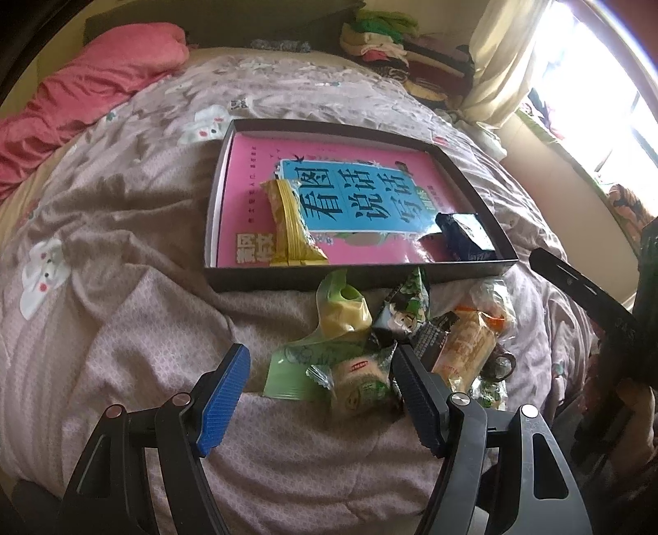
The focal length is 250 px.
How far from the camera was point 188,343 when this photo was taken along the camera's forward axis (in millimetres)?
136

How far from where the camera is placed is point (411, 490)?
0.402 feet

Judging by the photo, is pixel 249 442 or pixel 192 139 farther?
pixel 192 139

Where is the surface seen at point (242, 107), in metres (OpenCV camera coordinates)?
(-0.133, -0.285, 0.327)

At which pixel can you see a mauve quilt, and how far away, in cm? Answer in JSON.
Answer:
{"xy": [123, 288], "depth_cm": 13.8}

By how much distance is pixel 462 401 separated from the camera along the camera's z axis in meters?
0.068

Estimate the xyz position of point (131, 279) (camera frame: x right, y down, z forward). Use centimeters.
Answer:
(-13.4, -0.2, 14.0)

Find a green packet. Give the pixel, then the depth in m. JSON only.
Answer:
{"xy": [287, 370], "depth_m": 0.143}

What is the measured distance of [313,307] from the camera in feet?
0.545

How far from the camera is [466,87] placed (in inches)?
47.18

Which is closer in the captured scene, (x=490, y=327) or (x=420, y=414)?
(x=420, y=414)

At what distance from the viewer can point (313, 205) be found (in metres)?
0.232

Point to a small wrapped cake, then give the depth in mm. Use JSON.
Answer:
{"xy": [362, 383], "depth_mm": 130}

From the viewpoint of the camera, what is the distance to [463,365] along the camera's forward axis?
150 millimetres

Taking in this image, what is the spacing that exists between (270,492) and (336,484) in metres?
0.040

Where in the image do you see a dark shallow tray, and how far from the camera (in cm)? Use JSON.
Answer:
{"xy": [353, 280], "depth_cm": 17.7}

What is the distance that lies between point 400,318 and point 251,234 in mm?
131

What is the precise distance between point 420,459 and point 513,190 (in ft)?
1.724

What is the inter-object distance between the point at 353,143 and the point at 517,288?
28.3cm

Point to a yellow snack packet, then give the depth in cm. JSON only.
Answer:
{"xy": [292, 222], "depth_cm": 17.4}

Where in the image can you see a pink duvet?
[82,94]

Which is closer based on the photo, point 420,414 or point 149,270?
point 420,414

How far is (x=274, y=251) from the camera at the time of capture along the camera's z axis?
194 mm
